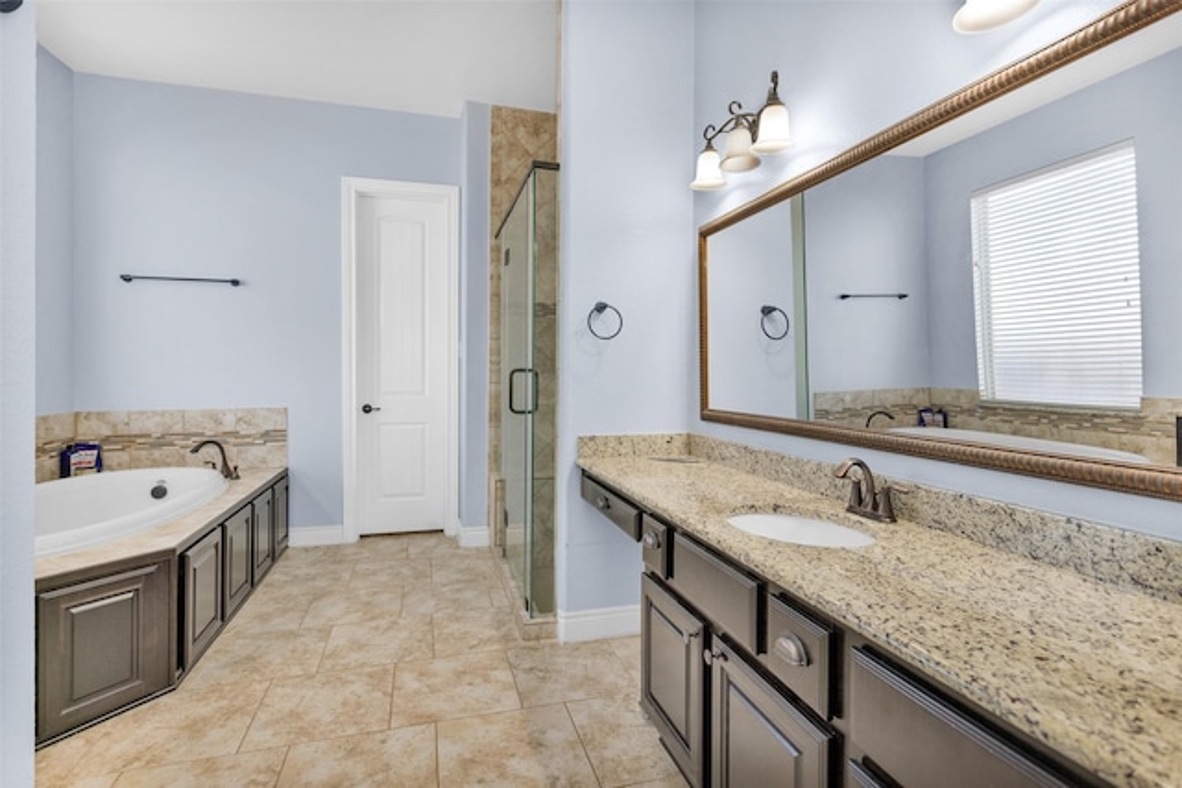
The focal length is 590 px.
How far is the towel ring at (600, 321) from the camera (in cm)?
259.8
